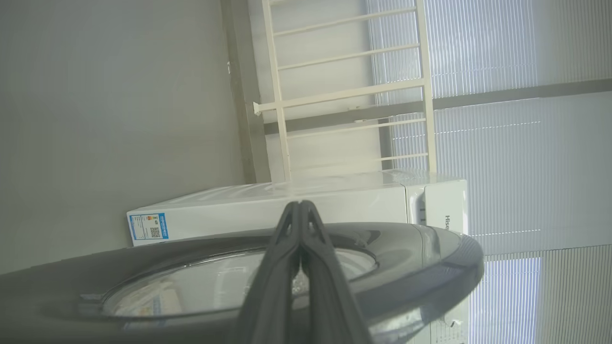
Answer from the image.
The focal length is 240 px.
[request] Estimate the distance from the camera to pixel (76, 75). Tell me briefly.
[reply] Depth: 455 millimeters.
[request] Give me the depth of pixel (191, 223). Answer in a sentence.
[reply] It's roughly 524 millimeters from the lens.
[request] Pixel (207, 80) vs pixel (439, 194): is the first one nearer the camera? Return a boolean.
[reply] False
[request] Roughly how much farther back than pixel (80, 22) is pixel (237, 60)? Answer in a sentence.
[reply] That's about 587 millimeters.
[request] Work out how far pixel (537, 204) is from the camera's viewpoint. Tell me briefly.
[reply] 1122 millimeters, roughly.
